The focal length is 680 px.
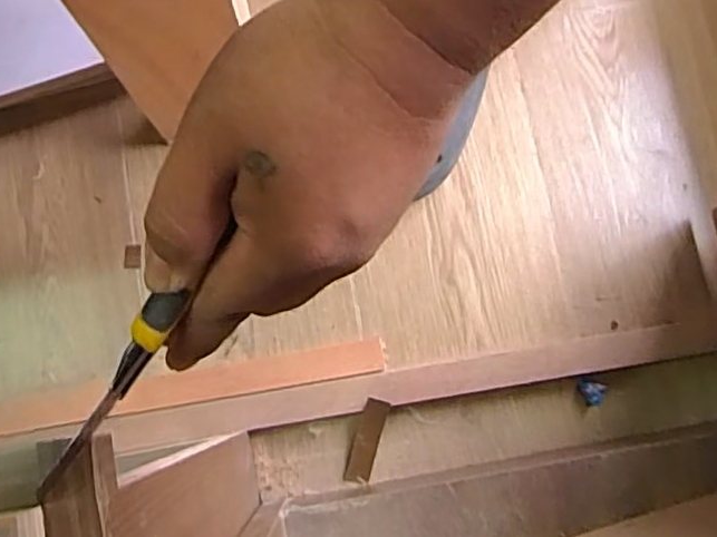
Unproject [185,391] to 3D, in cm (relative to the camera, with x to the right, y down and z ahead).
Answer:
(-15.8, 11.3, 62.3)

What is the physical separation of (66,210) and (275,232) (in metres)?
0.527

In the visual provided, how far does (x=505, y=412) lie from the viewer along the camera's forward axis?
62.4cm

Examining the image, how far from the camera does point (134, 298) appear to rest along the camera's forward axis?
644 millimetres

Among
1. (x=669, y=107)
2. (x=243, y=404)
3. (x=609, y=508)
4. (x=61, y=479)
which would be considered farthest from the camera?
(x=669, y=107)

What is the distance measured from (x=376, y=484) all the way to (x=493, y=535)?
11.5 cm

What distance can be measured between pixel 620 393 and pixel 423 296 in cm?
19.9

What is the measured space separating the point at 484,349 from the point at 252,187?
0.472 meters

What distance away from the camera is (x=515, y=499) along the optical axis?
54.7 centimetres

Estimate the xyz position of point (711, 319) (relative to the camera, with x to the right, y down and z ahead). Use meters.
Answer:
(0.329, 0.047, 0.647)

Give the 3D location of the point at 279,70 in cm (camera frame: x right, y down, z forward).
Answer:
(-2.2, -5.5, 18.9)

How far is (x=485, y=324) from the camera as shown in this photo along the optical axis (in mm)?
640

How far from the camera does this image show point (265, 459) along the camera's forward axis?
616mm

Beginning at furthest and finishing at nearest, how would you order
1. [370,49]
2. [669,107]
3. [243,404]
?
1. [669,107]
2. [243,404]
3. [370,49]

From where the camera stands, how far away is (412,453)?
2.019ft

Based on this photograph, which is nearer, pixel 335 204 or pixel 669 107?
pixel 335 204

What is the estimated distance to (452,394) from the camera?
0.616 metres

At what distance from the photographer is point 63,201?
65.7cm

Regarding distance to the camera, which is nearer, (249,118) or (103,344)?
(249,118)

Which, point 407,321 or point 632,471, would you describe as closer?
point 632,471

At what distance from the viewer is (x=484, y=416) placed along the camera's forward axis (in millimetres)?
623

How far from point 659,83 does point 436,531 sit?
48.5cm

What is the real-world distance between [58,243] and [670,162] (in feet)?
1.961
